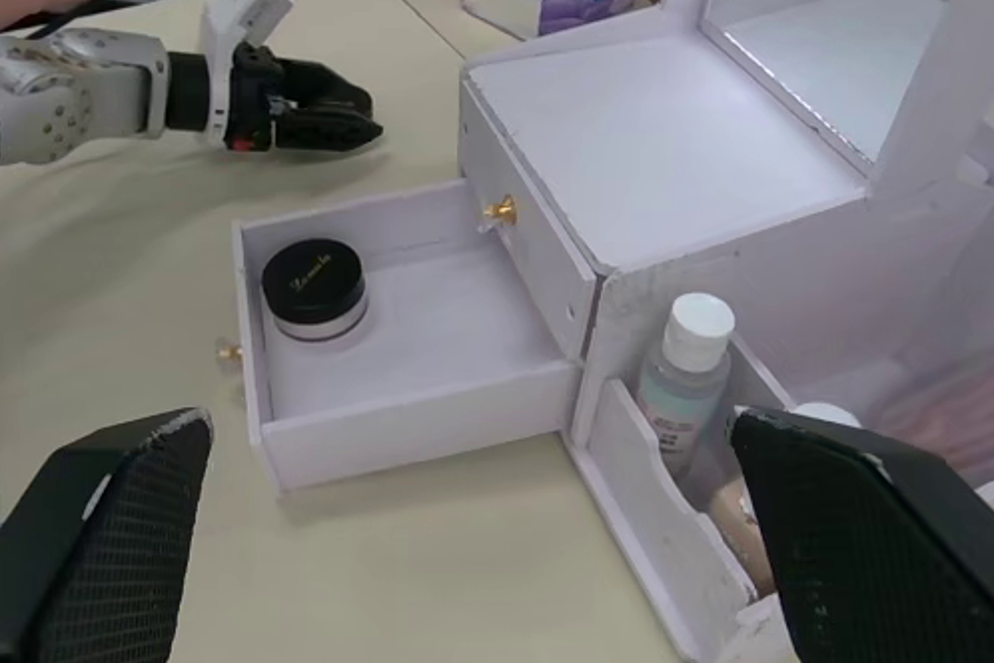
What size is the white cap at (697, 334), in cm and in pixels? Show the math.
Actual size ≈ 2.9 cm
Endpoints: (686, 371), (711, 295)
Apparent size = √((711 - 686)² + (371 - 295)²) = 80 px
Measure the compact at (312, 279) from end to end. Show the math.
Actual size ≈ 5.4 cm
Endpoints: (300, 241), (332, 338)
Apparent size = √((332 - 300)² + (338 - 241)²) = 102 px
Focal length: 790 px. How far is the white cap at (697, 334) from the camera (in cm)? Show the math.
Depth = focal length × actual size / apparent size = 790 × 2.9 / 80 = 28.6 cm
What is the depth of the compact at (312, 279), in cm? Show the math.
Depth = focal length × actual size / apparent size = 790 × 5.4 / 102 = 41.8 cm
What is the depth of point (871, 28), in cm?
36.4
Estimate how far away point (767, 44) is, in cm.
36.5
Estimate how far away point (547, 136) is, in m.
0.34
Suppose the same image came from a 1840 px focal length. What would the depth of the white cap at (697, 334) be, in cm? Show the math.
Depth = focal length × actual size / apparent size = 1840 × 2.9 / 80 = 66.7 cm
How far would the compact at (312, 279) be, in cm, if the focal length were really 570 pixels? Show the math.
Depth = focal length × actual size / apparent size = 570 × 5.4 / 102 = 30.2 cm
